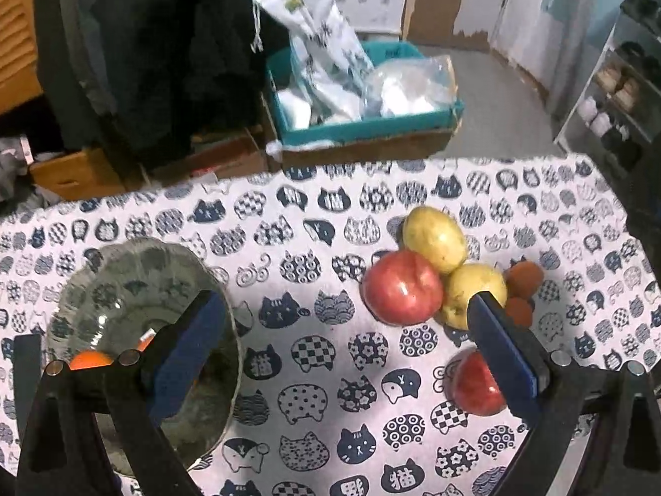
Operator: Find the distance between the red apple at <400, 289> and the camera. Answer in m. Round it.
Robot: 0.25 meters
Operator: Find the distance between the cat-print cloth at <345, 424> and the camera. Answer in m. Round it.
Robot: 0.21 meters
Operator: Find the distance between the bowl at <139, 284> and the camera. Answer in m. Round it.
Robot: 0.30 meters
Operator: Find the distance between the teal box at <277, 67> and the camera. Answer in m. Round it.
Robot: 0.58 meters
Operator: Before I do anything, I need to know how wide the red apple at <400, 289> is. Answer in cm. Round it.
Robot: 7 centimeters
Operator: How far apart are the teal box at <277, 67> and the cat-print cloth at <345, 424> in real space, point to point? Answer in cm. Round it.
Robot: 61 centimeters
